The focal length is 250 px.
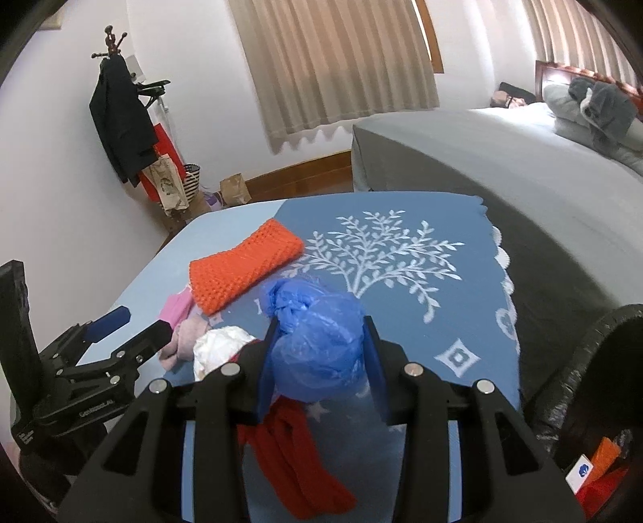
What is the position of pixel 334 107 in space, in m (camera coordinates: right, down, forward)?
(0.087, -1.243, 1.682)

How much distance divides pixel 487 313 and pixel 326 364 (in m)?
0.156

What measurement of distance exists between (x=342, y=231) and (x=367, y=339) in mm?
228

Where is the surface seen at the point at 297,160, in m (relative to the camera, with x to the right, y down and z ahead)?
(-0.219, -0.882, 1.970)

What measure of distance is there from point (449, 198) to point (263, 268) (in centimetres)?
27.8

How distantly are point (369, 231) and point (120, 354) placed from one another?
0.282 meters

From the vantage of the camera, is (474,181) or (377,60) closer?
(474,181)

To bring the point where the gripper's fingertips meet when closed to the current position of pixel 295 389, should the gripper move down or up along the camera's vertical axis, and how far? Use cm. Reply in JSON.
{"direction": "down", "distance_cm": 1.9}

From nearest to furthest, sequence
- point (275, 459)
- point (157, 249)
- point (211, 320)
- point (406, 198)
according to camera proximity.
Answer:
point (275, 459) < point (211, 320) < point (406, 198) < point (157, 249)

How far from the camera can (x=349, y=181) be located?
194.9 cm

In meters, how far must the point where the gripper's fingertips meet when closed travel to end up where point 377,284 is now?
0.115

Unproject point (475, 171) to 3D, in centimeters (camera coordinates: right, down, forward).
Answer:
(39.5, -24.0, 51.9)

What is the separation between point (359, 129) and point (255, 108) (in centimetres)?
92.6

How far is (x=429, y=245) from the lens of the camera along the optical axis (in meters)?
0.256

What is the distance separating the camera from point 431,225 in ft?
0.926

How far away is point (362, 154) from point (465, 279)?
1415 mm

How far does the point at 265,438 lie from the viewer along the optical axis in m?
0.129

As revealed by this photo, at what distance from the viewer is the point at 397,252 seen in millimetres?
260

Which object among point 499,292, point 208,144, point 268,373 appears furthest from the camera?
point 208,144

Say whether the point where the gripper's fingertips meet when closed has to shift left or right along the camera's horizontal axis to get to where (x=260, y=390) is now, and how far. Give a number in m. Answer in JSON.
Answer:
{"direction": "left", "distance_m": 0.022}

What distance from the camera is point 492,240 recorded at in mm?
238

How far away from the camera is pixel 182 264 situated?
14.44 inches

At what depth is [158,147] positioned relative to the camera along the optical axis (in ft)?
3.367

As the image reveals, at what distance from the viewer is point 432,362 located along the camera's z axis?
0.157 m

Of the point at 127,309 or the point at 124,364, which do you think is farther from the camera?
the point at 127,309

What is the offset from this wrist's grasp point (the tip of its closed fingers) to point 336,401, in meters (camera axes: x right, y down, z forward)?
(0.008, 0.060, 0.024)

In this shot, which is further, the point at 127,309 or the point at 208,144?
the point at 208,144
